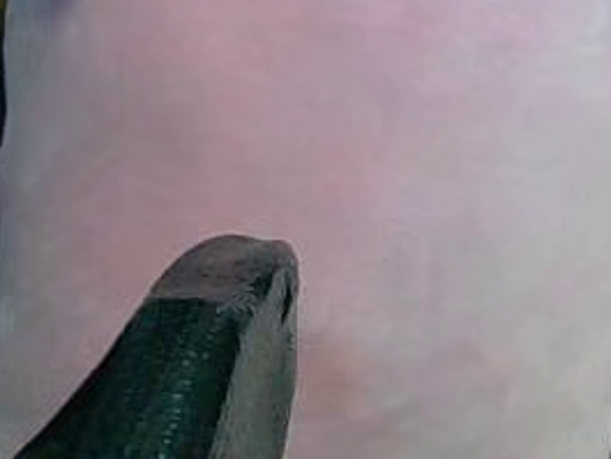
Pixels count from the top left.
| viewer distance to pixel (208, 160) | 26.9 cm |
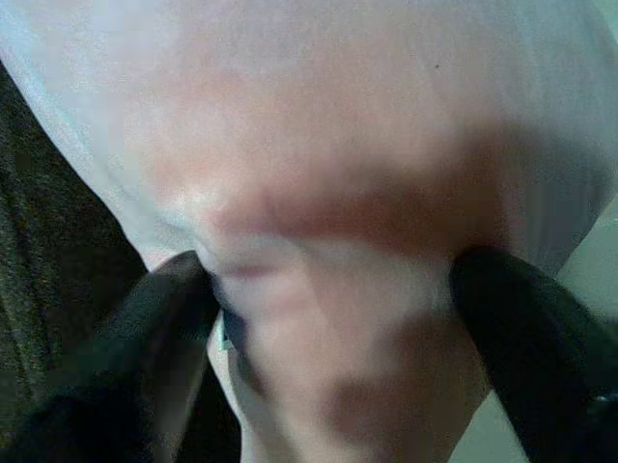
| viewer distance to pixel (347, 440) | 9.3 cm |
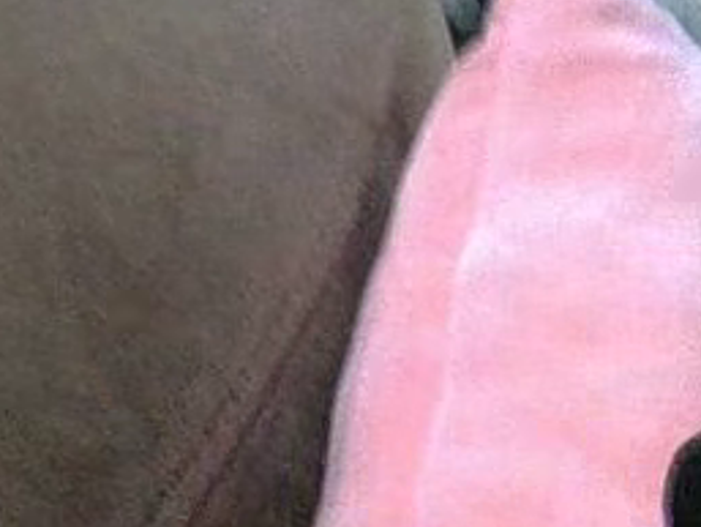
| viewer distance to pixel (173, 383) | 22.9 cm |
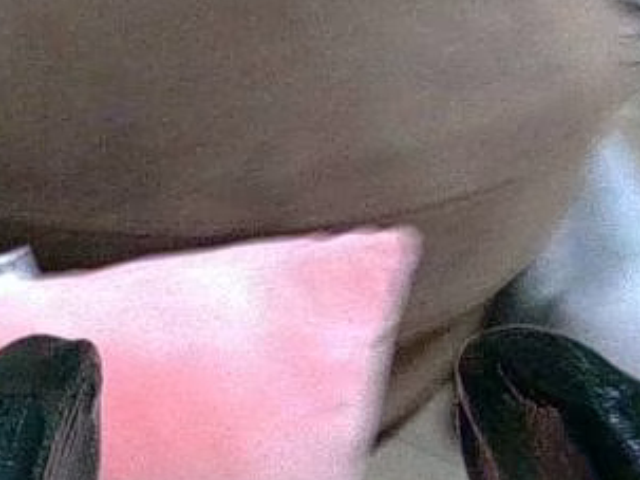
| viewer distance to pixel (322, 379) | 40.3 cm |
